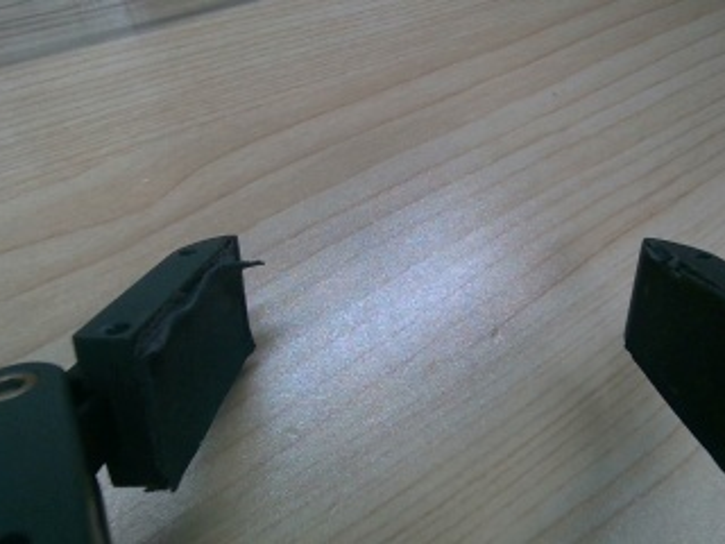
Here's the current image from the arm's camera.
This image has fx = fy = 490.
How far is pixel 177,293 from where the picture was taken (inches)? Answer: 3.0
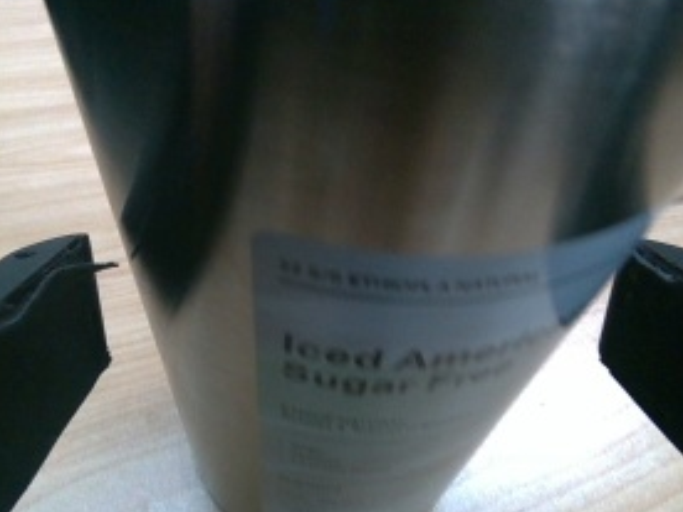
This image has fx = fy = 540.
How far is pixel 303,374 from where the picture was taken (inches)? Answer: 2.8
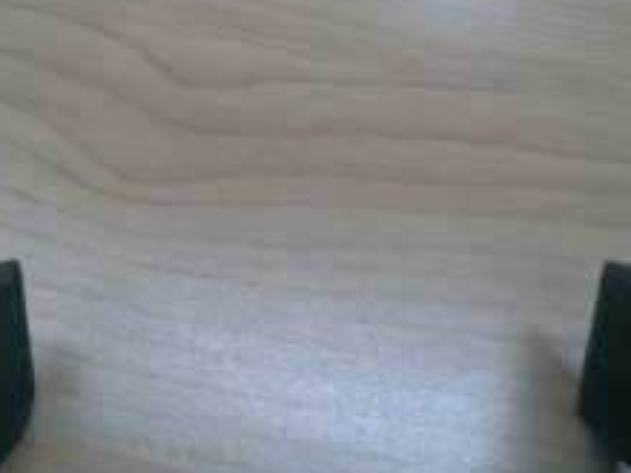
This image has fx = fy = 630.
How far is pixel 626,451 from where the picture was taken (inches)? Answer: 3.6
